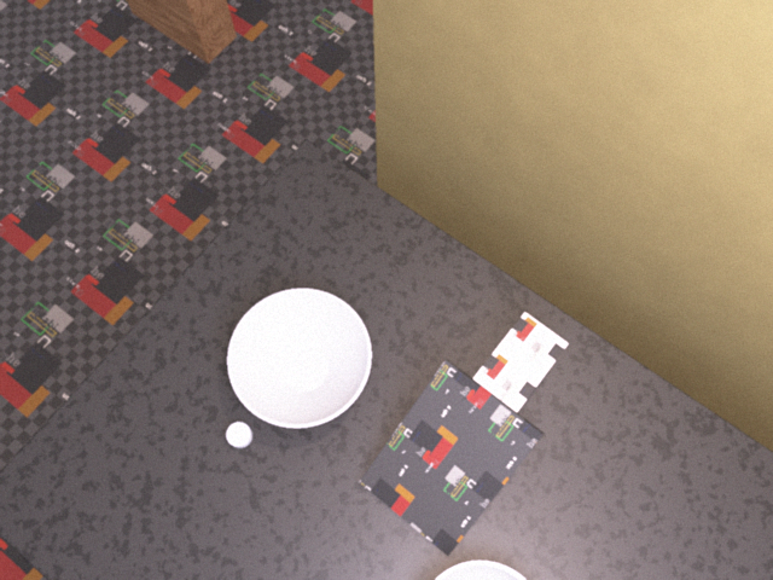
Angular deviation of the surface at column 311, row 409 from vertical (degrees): 44
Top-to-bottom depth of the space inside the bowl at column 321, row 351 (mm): 54
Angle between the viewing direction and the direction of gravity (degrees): 21
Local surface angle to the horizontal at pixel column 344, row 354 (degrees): 44
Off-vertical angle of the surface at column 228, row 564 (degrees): 90
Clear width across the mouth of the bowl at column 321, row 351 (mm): 157
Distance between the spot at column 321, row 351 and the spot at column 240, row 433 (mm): 136
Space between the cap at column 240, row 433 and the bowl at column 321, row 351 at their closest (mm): 35
